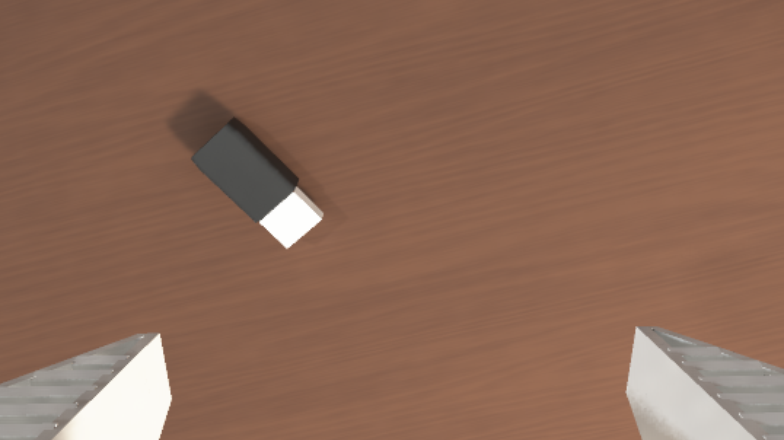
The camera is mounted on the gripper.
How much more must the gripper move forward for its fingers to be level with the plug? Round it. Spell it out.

Seventeen centimetres

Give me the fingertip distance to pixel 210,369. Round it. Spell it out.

Twenty-five centimetres

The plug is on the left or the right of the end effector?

Left

